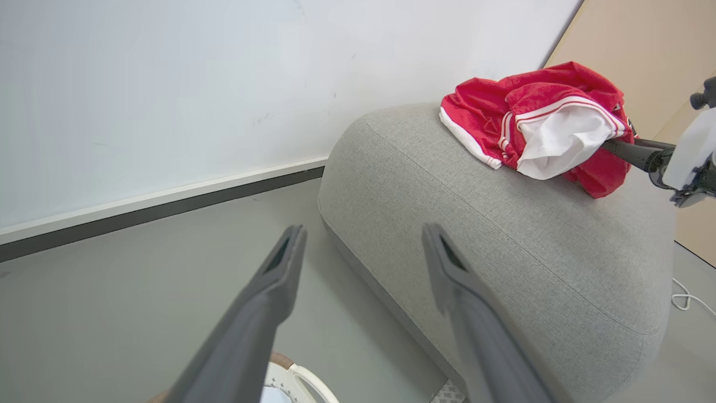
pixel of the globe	globe not visible
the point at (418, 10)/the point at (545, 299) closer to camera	point at (545, 299)
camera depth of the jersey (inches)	16.4
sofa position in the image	(511, 238)
